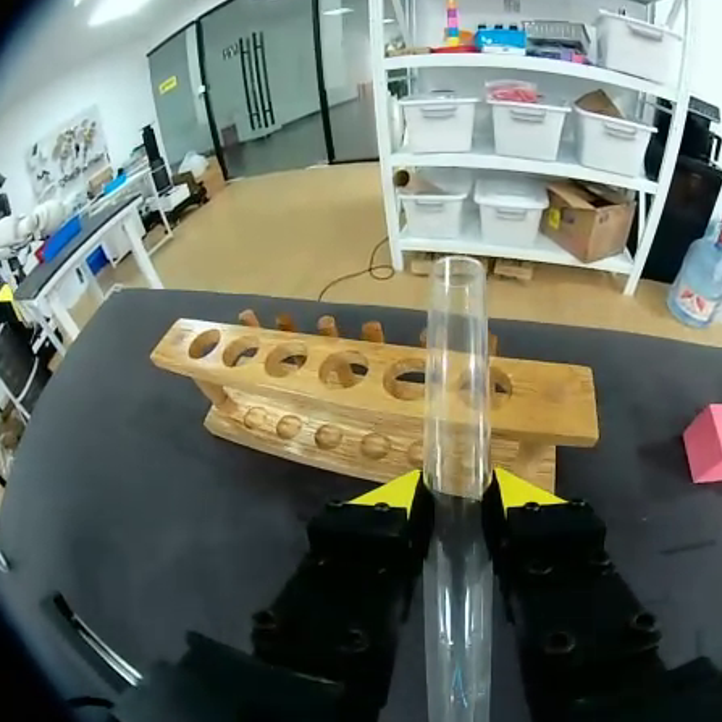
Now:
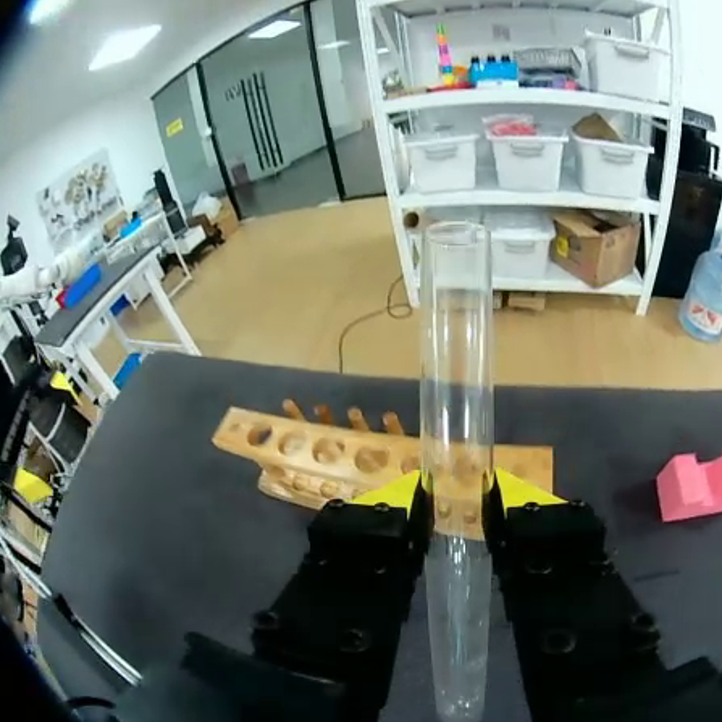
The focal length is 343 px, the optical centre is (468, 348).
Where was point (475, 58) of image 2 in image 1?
[483, 25]
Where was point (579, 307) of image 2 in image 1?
[566, 280]
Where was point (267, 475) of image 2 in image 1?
[216, 410]
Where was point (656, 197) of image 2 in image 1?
[654, 178]
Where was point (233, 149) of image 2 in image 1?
[225, 108]
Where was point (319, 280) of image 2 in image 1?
[301, 240]
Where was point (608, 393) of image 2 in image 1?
[622, 337]
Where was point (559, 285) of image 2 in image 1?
[548, 256]
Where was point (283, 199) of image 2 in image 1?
[271, 160]
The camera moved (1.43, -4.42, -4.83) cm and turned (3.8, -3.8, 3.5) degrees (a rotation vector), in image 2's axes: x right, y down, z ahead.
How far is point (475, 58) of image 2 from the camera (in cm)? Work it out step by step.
Match in image 1: (483, 25)
Lens distortion: too large to triangulate
Estimated depth ≈ 118.0 cm
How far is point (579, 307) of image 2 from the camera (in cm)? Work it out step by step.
Match in image 1: (566, 280)
Lens distortion: small
Corrected for the turn = (566, 280) rotated by (-3.8, 3.8, -3.5) degrees = (586, 296)
Shift in y = 296 − 307 = -11 px
Pixels from centre = 296 − 348 = -52 px
Depth = (focal length × move down − pixels from centre × move ahead) / shift = (343 × (-4.42) − (-52) × (-4.83)) / (-11) = (-1516.06 − 251.16) / (-11) = -1767.22 / (-11) = 160.7 cm
